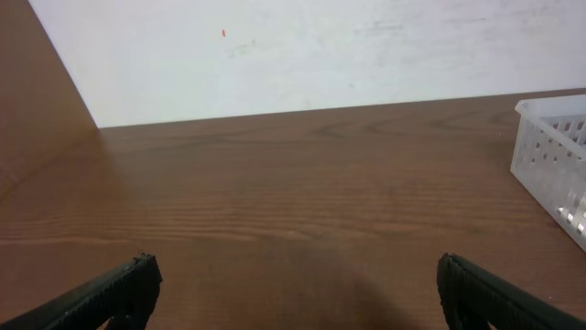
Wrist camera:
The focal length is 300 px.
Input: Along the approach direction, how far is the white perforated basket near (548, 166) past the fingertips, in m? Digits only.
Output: 0.195
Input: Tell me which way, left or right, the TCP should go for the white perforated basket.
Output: right
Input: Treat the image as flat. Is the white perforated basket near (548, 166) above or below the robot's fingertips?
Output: above
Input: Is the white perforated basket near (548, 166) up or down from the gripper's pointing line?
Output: down
